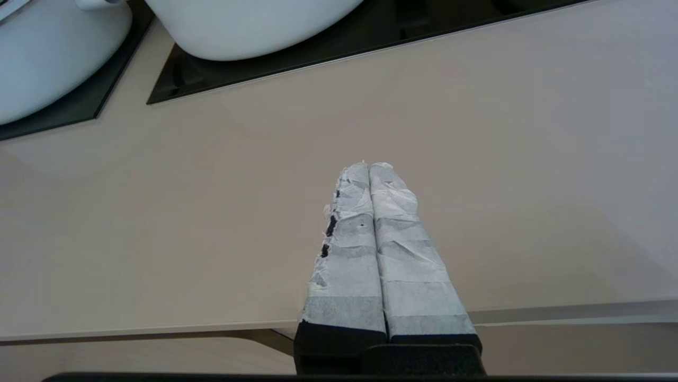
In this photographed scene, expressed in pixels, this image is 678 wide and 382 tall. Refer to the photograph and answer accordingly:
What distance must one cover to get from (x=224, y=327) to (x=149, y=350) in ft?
0.222

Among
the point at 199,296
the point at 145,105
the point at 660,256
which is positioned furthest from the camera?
the point at 145,105

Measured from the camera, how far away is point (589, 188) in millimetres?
228

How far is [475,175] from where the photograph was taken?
0.836ft

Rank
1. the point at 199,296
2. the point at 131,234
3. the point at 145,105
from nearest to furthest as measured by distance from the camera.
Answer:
the point at 199,296 → the point at 131,234 → the point at 145,105

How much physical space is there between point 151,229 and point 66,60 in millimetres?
317

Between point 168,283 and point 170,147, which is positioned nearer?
point 168,283

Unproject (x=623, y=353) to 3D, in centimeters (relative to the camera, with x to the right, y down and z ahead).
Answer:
(15.8, 8.8, 19.0)

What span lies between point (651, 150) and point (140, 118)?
1.629ft

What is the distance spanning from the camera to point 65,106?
46.9cm

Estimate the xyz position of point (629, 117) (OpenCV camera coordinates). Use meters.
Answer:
(0.213, -0.058, 0.251)

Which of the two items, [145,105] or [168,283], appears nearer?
[168,283]

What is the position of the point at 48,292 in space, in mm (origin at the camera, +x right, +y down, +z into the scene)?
(-252, 84, 296)

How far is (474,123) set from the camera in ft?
0.930

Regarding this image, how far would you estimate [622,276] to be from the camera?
193 mm

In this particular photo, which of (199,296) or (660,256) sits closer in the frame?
(660,256)

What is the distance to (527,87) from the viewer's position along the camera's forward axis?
0.955 feet

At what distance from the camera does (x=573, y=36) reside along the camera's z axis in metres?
0.313

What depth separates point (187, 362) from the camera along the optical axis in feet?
0.835

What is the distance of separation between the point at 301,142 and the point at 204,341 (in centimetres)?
18.2

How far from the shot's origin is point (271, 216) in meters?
0.280

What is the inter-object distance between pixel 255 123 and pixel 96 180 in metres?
0.186

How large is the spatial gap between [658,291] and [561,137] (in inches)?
4.69
